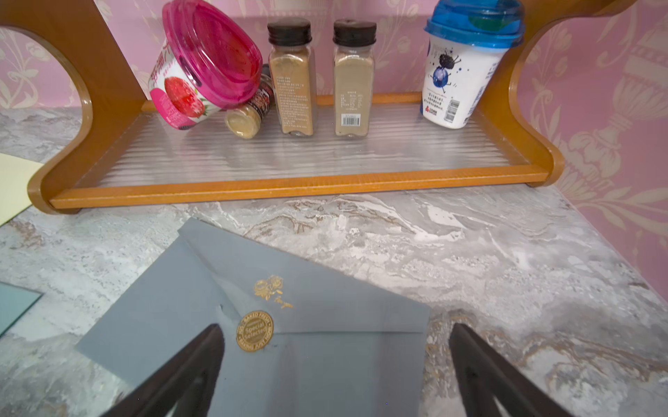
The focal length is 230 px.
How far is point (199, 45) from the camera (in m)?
0.207
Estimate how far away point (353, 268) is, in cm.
19.5
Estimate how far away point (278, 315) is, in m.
0.168
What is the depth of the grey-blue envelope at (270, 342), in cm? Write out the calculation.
Actual span ≈ 22.1 cm
Opposite edges: (126, 290), (419, 397)
Span in pixels = √((419 − 126)² + (397 − 290)²) = 312 px
Distance from the camera = focal length × actual span / span in pixels = 230 × 22.1 / 312 = 16.3 cm
